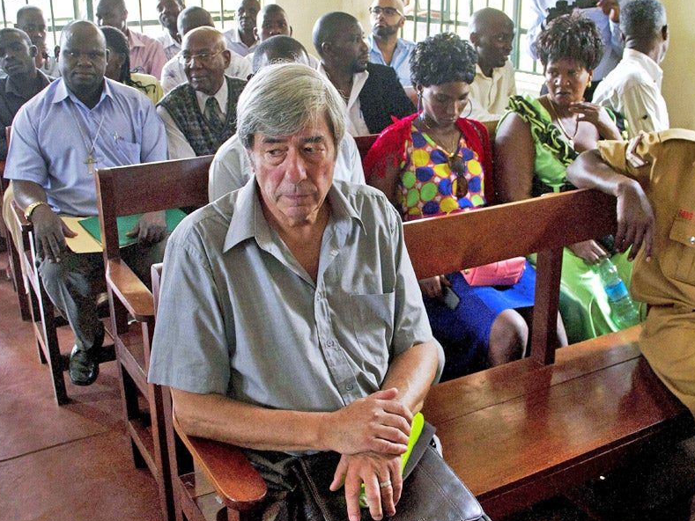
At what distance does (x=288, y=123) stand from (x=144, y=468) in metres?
1.60

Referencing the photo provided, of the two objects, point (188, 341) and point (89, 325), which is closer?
point (188, 341)

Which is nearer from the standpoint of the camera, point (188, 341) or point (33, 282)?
point (188, 341)

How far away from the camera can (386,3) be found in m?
4.69

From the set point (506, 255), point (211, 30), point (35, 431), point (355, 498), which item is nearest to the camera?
point (355, 498)

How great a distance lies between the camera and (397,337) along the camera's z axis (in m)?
1.76

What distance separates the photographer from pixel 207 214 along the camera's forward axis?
1.61 metres

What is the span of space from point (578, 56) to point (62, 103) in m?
1.99

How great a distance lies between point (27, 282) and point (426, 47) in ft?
6.51

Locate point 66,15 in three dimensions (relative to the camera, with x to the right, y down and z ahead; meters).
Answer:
(-2.24, -1.96, 6.46)

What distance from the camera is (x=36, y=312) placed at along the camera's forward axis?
144 inches

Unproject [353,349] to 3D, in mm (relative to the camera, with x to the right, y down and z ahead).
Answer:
(13, 184, 1661)

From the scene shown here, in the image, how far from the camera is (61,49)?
3205mm

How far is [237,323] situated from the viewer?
1.57m

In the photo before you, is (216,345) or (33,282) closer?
(216,345)

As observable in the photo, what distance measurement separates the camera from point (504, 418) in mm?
2110

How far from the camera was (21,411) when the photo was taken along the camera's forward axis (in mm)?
3085

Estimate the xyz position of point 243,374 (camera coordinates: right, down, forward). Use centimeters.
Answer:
(-21, 23, 160)

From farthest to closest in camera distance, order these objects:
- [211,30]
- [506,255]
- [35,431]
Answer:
[211,30], [35,431], [506,255]

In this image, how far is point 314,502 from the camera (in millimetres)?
1541

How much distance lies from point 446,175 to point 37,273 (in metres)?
1.62

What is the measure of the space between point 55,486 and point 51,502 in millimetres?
96

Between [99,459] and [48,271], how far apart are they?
0.71 meters
